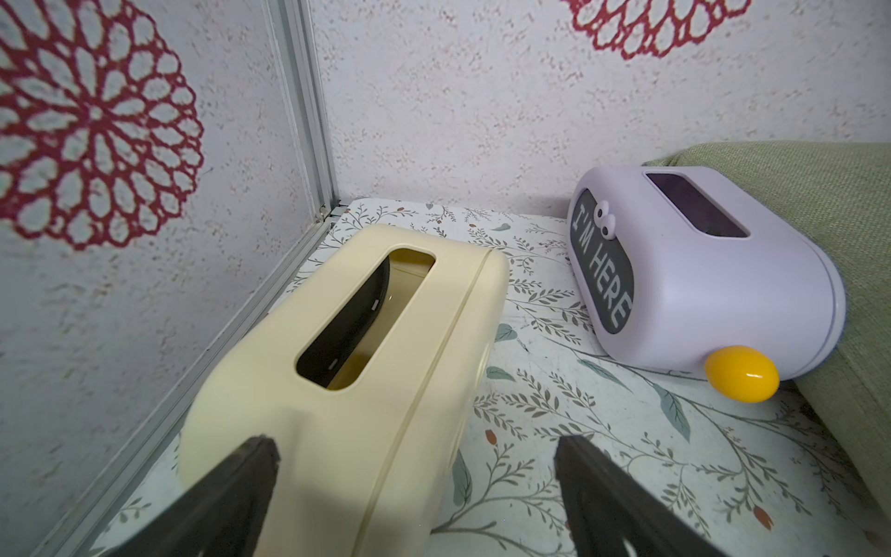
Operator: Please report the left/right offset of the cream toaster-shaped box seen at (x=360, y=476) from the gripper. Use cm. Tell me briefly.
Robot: Around 2.0 cm left.
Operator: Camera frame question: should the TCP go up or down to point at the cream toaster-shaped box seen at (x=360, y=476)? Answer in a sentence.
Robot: The gripper should go down.
